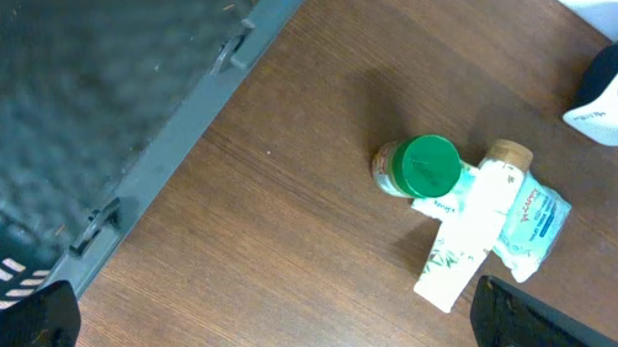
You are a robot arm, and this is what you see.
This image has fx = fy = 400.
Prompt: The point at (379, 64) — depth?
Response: Depth: 498 mm.

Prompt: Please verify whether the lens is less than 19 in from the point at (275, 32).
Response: Yes.

